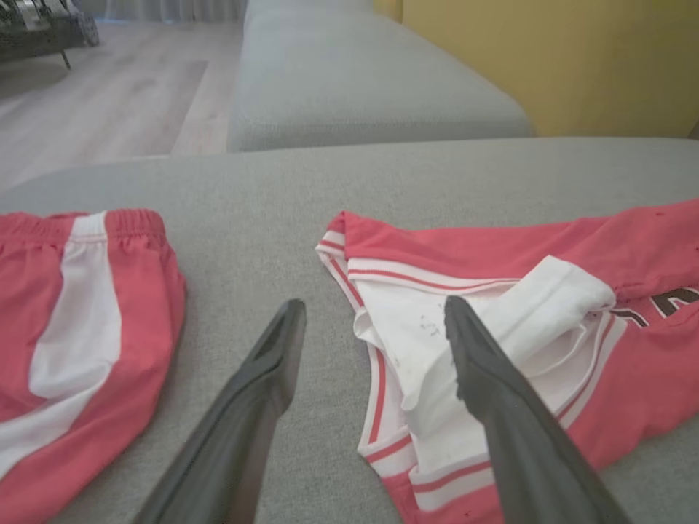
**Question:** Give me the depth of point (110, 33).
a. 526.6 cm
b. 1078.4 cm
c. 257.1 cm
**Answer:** c

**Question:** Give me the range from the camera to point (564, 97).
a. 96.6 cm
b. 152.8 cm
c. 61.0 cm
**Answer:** c

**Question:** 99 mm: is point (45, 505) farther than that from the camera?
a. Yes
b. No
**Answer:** a

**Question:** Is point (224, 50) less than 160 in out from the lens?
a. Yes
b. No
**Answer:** a

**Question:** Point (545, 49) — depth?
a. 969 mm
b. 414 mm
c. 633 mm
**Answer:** c

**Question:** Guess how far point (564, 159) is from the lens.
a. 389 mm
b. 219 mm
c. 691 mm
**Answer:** a

